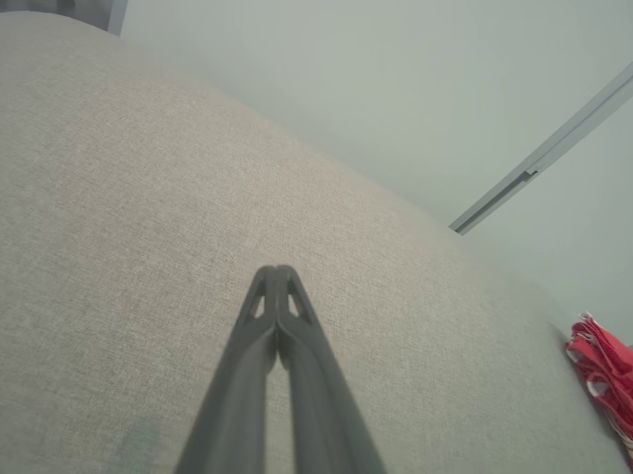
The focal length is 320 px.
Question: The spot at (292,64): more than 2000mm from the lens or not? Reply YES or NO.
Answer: NO.

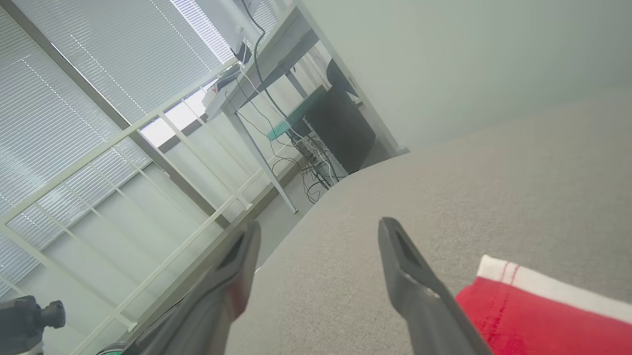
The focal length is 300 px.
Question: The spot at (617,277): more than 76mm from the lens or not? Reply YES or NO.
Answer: YES.

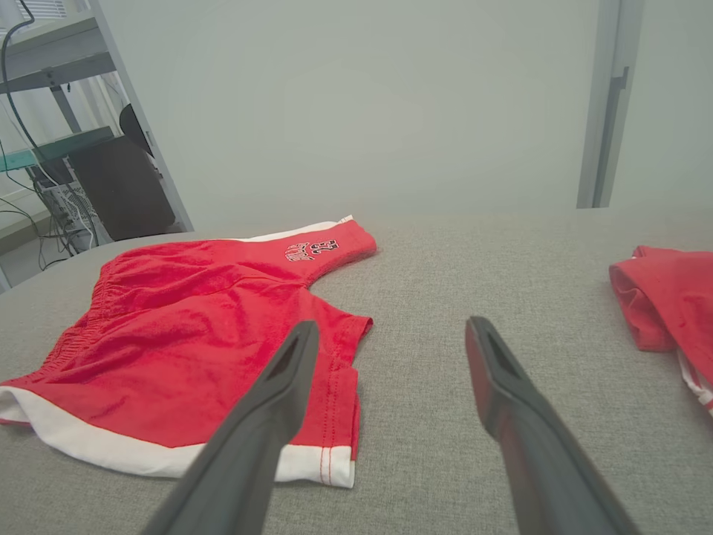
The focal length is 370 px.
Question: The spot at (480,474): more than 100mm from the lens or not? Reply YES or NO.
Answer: YES.

